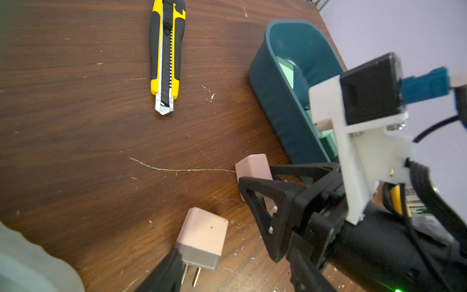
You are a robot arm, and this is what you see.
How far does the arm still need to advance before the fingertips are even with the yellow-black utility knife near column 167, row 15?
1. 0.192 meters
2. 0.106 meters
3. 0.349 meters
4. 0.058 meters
1. 0.192 meters
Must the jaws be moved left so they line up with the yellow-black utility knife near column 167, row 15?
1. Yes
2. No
1. Yes
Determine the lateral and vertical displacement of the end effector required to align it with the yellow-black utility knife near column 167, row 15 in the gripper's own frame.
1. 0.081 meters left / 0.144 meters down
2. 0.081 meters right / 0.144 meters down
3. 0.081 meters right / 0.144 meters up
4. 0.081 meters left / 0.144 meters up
4. 0.081 meters left / 0.144 meters up
